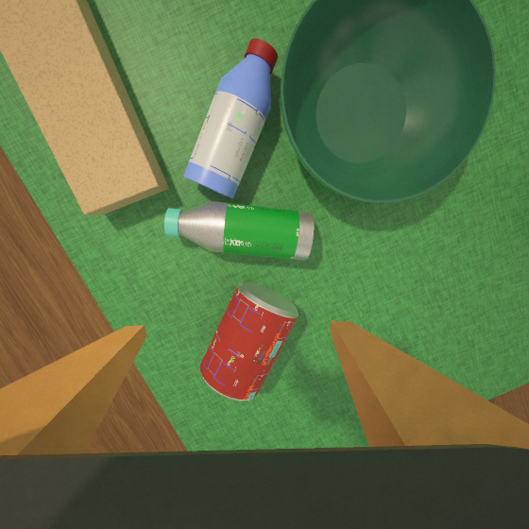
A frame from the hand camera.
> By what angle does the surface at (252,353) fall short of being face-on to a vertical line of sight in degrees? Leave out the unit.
4
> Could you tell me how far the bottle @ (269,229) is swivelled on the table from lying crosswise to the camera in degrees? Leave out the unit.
6
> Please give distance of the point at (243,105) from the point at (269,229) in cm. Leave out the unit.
11
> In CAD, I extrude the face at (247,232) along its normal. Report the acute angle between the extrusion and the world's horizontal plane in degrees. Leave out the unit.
88
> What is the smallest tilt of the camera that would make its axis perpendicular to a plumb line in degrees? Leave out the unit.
79
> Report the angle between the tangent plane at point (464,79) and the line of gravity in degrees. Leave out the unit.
26
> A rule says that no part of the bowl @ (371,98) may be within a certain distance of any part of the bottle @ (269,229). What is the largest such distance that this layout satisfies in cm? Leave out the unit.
3
